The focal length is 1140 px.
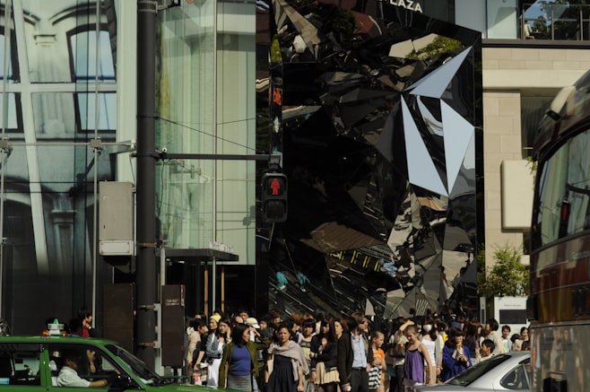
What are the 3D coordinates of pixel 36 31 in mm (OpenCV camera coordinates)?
(-5641, -3579, 24633)

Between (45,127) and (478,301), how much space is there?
2136 cm

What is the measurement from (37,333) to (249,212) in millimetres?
11988

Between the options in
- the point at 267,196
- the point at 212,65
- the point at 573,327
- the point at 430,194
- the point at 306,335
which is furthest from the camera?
the point at 430,194

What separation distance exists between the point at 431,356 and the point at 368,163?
1794 centimetres

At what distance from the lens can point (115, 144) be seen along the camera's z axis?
80.2 feet

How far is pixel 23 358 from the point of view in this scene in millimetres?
13427

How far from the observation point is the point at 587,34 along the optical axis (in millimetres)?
46914

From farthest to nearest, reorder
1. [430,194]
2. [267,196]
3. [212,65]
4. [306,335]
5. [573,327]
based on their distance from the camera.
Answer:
[430,194]
[212,65]
[306,335]
[267,196]
[573,327]

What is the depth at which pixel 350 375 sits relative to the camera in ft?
56.1

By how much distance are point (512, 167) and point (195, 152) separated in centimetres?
1757

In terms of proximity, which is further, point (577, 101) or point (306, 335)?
point (306, 335)

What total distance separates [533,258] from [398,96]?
30.2 metres

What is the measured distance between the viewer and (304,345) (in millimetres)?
21283

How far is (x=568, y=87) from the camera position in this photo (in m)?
9.59

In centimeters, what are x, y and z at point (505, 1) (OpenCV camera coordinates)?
(869, -805, 4740)

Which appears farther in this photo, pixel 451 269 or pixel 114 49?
pixel 451 269

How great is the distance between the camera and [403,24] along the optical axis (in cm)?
3938

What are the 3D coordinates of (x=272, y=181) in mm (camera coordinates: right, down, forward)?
(-320, -201, 15897)

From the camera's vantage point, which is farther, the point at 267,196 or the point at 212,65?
the point at 212,65

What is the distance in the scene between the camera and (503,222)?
44.0 metres

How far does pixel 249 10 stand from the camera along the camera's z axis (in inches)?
1393

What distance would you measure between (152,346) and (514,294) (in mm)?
29557
